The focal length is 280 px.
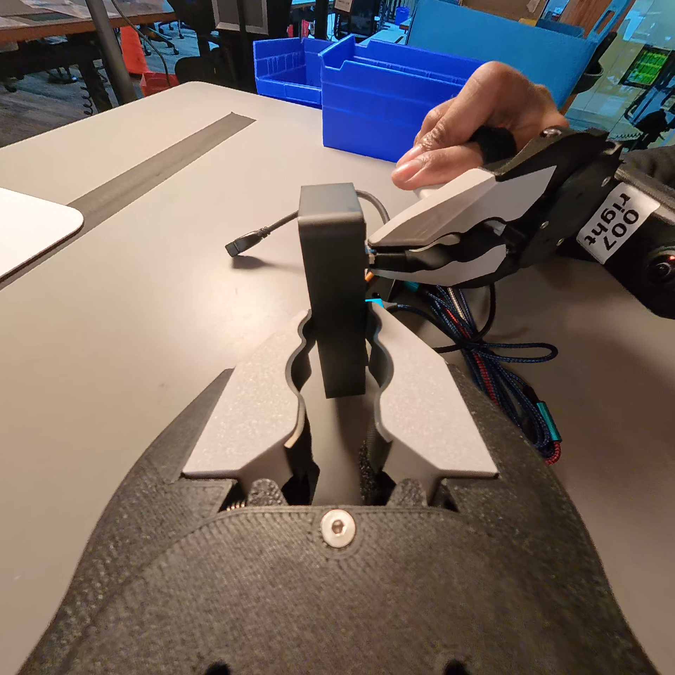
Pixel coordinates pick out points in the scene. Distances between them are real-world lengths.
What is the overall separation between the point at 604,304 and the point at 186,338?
387mm

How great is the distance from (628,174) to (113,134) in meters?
0.552

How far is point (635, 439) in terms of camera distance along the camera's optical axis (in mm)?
199

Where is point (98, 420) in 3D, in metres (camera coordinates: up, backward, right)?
(-0.048, -0.165, -0.139)

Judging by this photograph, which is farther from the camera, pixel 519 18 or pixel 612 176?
pixel 519 18

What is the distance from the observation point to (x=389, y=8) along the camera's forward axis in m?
4.874

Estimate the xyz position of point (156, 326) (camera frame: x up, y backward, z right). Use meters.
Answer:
(0.008, -0.207, -0.133)

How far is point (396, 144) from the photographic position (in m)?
0.414

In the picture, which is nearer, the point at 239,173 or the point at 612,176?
the point at 612,176

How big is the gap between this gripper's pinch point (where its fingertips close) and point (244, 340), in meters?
0.091

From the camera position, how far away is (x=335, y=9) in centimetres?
203.7

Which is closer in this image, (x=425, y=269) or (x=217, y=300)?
(x=425, y=269)

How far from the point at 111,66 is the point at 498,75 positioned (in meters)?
0.630

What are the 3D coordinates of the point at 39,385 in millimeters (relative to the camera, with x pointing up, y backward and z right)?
(-29, -172, -181)

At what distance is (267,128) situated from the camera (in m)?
0.459

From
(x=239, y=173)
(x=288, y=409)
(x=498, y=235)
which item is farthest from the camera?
(x=239, y=173)

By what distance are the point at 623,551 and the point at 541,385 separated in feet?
0.333

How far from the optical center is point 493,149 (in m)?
0.152

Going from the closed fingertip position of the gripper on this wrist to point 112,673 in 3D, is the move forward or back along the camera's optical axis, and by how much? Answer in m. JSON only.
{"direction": "back", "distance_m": 0.116}

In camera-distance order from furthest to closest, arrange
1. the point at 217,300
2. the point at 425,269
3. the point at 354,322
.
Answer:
1. the point at 217,300
2. the point at 425,269
3. the point at 354,322

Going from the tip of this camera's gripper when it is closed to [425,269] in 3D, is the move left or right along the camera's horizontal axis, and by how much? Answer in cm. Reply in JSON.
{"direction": "right", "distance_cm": 4.8}

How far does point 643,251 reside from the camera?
16.1 cm

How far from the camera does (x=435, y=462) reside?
6.5cm

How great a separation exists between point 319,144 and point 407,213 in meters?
0.393

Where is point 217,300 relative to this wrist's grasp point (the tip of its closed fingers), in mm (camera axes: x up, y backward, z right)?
(14, -77, -97)

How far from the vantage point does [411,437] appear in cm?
7.1

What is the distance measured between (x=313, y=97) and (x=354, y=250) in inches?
26.10
